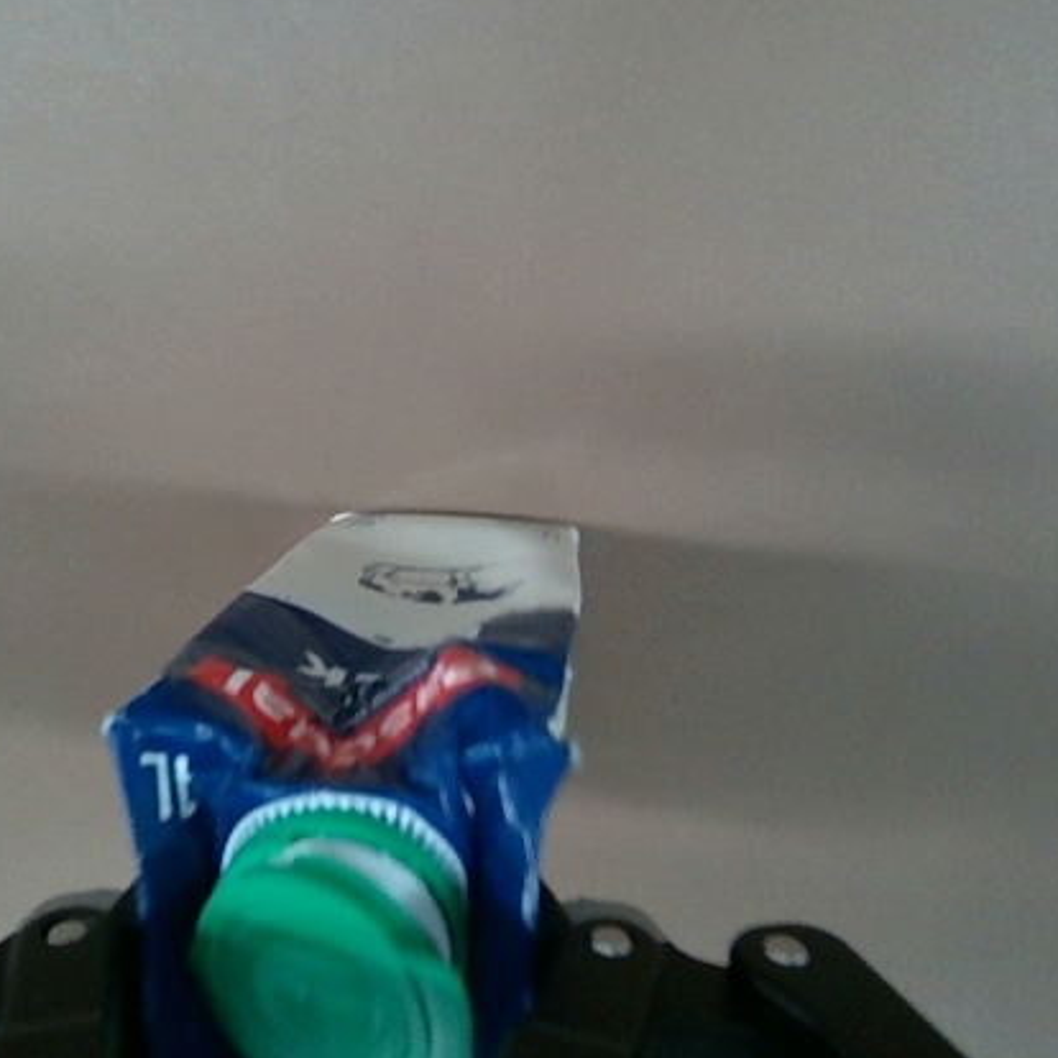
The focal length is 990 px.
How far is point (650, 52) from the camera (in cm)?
25.2
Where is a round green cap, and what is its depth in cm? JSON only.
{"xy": [328, 949], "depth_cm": 9.6}
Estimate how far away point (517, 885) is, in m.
0.109
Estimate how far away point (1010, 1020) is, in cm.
33.0
